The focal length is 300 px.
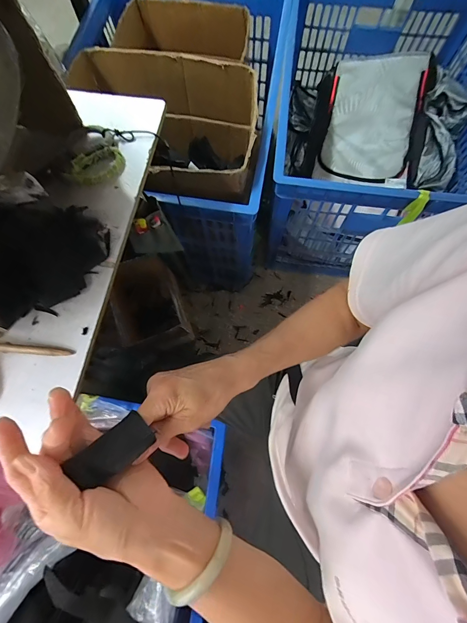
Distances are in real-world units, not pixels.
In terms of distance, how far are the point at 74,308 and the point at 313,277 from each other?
92.1 centimetres

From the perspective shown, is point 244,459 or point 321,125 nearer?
point 244,459

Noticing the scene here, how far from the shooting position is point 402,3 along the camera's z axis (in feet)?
3.310

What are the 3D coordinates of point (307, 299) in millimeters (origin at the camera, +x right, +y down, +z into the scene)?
(282, -47, 1152)

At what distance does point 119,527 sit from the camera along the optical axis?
210 millimetres

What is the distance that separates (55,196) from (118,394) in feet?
1.322

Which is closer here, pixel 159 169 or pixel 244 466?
pixel 159 169

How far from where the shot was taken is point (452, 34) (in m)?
1.063

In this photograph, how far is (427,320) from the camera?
7.82 inches

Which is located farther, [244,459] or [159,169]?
[244,459]

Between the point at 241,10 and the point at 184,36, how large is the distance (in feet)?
0.760

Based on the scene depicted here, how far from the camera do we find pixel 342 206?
0.809 meters

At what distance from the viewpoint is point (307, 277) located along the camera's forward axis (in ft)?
3.836

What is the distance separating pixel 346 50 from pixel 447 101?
1.493 feet

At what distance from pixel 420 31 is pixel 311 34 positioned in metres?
0.383

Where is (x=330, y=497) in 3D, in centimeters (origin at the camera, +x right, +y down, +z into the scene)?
(8.1, 15.6, 25.2)

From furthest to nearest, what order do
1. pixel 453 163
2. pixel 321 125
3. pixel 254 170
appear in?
pixel 321 125, pixel 453 163, pixel 254 170

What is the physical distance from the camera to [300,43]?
1.096m

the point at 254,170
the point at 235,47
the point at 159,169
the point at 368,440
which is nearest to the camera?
the point at 368,440

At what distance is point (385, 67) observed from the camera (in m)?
1.036

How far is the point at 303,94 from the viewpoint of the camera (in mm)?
1233

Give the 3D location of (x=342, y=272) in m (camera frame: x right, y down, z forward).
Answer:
(0.422, -0.151, 1.166)

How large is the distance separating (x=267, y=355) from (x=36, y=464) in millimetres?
213
